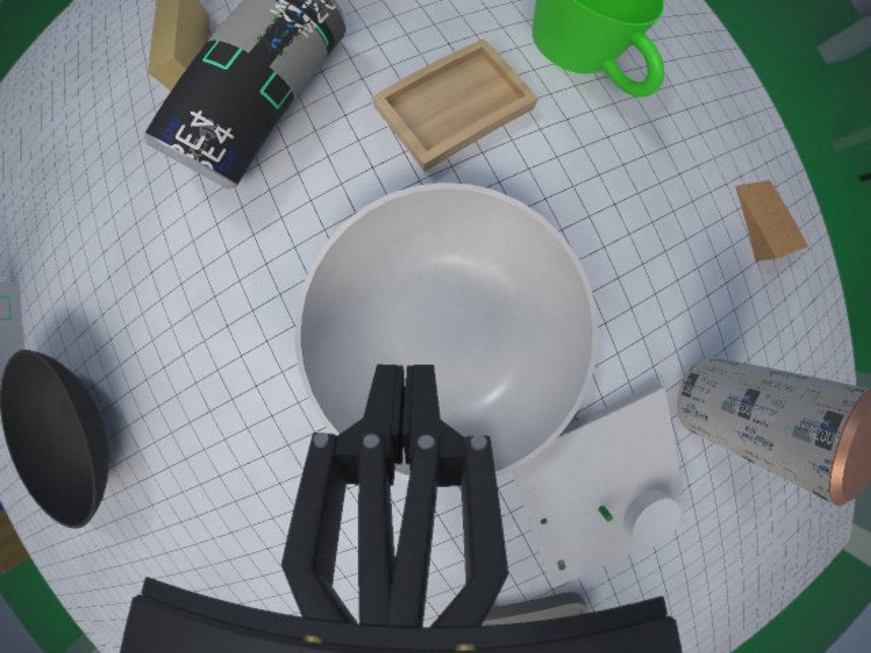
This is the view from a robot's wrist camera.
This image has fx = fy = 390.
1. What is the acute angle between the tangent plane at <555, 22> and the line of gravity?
about 6°
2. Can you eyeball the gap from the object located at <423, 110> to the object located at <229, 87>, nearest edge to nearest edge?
about 3.9 cm
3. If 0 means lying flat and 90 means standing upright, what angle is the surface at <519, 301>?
about 32°
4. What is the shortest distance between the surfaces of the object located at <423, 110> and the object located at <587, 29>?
about 3.2 cm
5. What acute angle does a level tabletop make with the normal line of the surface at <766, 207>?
about 68°
